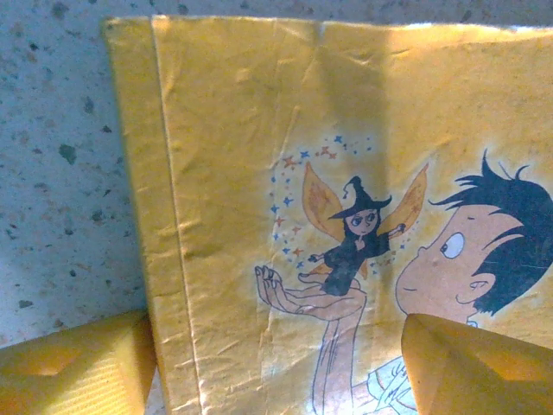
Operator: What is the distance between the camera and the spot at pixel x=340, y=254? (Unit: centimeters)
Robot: Approximately 8.3 cm
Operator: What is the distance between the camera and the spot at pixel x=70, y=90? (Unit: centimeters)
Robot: Approximately 7.1 cm
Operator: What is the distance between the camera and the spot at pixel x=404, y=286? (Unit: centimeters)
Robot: Approximately 9.2 cm
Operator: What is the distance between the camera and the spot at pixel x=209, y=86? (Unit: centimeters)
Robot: Approximately 6.4 cm
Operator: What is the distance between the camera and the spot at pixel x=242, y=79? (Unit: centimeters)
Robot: Approximately 6.5 cm
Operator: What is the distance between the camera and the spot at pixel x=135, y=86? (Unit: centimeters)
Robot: Approximately 6.0 cm
